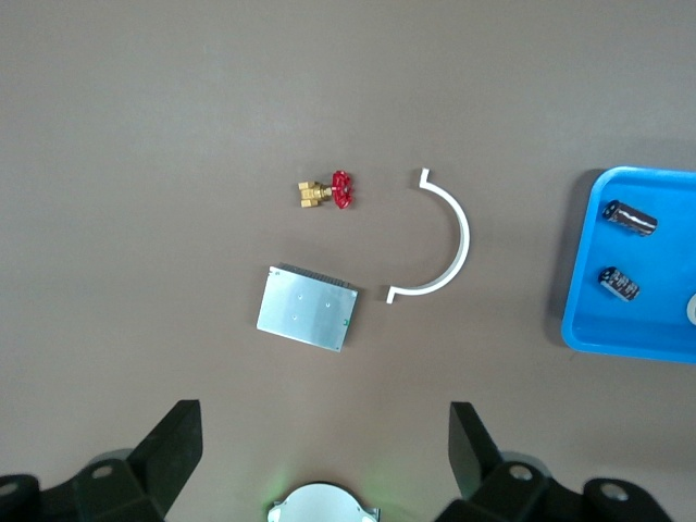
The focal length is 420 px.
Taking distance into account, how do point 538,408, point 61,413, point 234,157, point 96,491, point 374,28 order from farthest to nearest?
point 61,413
point 538,408
point 234,157
point 374,28
point 96,491

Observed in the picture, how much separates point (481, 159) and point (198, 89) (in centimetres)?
40.8

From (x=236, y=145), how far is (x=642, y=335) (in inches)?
25.89

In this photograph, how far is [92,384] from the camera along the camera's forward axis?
2.313 ft

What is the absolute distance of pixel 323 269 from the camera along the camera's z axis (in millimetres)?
635

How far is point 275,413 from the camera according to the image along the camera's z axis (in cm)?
69.5

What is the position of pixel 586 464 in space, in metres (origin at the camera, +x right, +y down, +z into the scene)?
(0.383, 0.324, 0.679)

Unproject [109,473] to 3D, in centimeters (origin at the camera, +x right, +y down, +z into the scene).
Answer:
(-6.0, 5.2, 10.3)

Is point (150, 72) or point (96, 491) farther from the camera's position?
point (150, 72)

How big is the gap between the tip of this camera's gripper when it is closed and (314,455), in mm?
604

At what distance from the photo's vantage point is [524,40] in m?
0.55

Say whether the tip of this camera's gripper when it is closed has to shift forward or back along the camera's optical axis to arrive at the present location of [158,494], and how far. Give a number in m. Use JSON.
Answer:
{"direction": "back", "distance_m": 0.045}

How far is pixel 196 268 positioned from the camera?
0.65 m

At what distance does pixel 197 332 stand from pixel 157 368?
0.10 meters

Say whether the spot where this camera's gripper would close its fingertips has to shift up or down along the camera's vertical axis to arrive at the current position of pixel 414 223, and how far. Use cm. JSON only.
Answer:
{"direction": "up", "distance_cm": 12.3}

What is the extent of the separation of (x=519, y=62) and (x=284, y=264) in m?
0.43

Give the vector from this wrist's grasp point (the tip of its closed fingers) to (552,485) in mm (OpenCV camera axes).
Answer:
(61, -7, -59)

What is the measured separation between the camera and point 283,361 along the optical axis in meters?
0.67

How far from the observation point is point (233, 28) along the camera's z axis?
1.867 ft

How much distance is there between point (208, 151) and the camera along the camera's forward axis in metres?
0.61

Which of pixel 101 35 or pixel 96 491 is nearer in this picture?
pixel 96 491

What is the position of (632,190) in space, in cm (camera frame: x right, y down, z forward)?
(39.0, -10.4, 58.0)

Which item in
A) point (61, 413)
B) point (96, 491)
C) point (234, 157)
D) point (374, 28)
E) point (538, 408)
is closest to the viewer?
point (96, 491)

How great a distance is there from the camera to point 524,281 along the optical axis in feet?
2.03

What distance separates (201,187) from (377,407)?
17.22 inches

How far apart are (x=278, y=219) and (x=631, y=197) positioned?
49.9 cm

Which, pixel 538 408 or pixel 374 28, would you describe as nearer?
pixel 374 28
